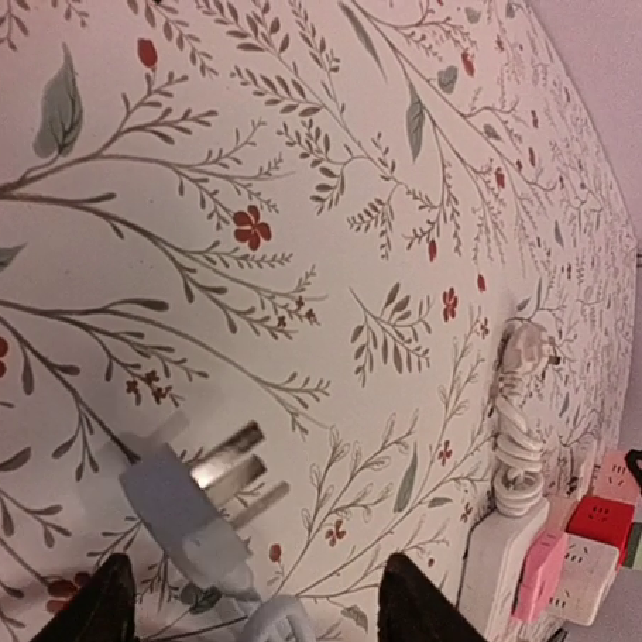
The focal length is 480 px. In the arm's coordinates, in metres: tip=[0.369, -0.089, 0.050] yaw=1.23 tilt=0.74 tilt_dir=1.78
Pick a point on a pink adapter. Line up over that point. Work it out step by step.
Pink adapter: at (541, 572)
Going straight down, the gripper lands at: (184, 527)
Offset right in the image: about 0.252 m
Offset up in the image: about -0.124 m
Image right, in the arm's axes = (cos(yaw), sin(yaw)) = (cos(1.23), sin(1.23)) = (0.334, 0.942)
Image up, in the arm's axes = (-sin(yaw), cos(yaw)) = (-0.942, 0.334)
Move = offset right * image right + offset up * image up = 0.252 * (0.334, 0.942) + (-0.124) * (-0.942, 0.334) = (0.201, 0.196) m
Goal = tip + move = (0.369, -0.089) + (0.201, 0.196) = (0.570, 0.107) m
Distance to move = sqrt(0.201^2 + 0.196^2) = 0.281 m
Already lined up (within 0.02 m)? 0.281 >= 0.02, so no
